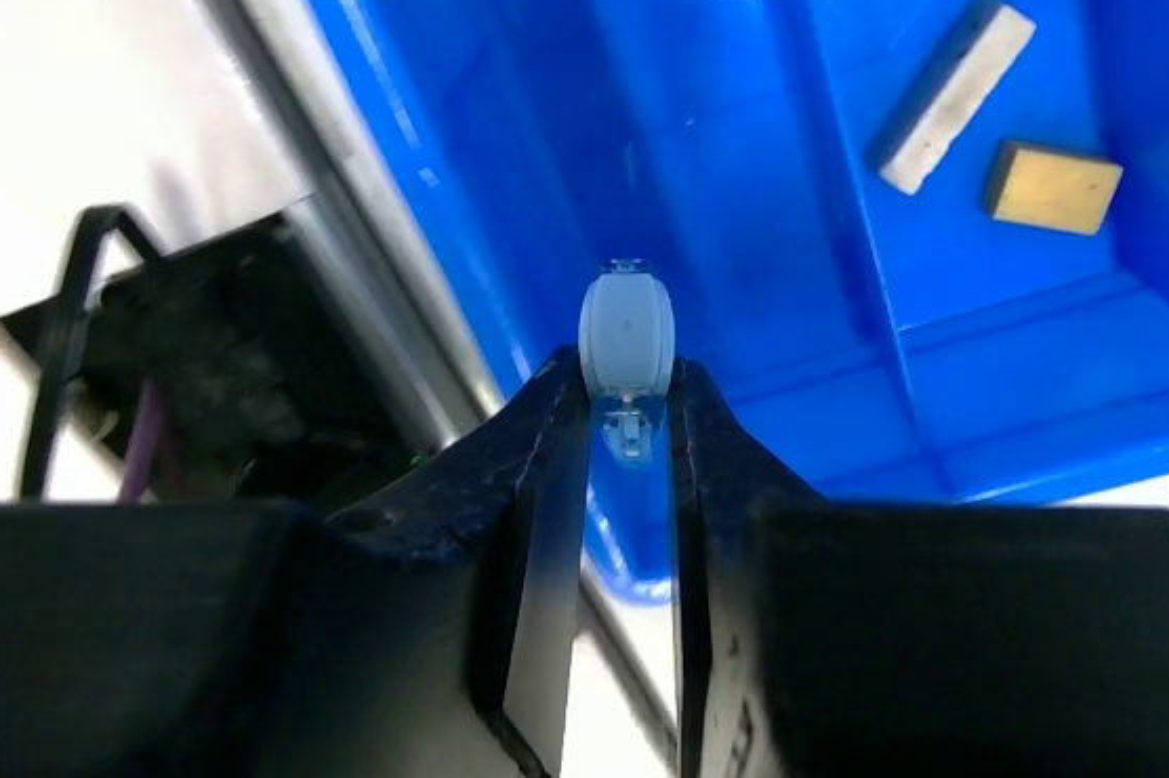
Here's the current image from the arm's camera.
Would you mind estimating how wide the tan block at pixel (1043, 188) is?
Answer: around 0.022m
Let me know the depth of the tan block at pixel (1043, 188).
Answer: around 0.237m
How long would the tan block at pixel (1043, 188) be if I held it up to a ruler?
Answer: around 0.035m
